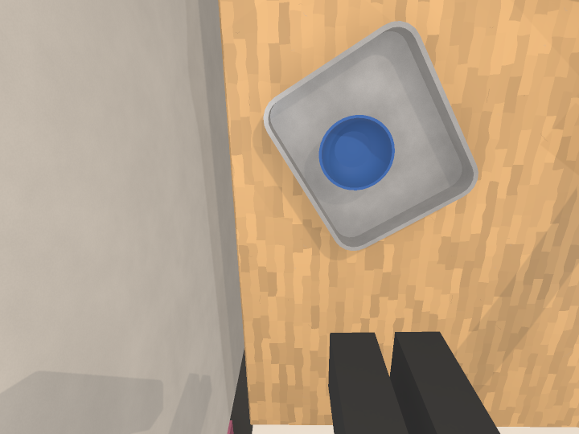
A straight line from the bowl @ [356, 152] to the tray @ [412, 117] would be 7 centimeters long.
The distance between the lens and the spot at [15, 392] is 15 centimeters.
Seen from the camera, the tray @ [412, 117] lies at a depth of 39 centimeters.
Of the spot at [486, 398] and the bowl @ [356, 152], nearest the camera position is the bowl @ [356, 152].
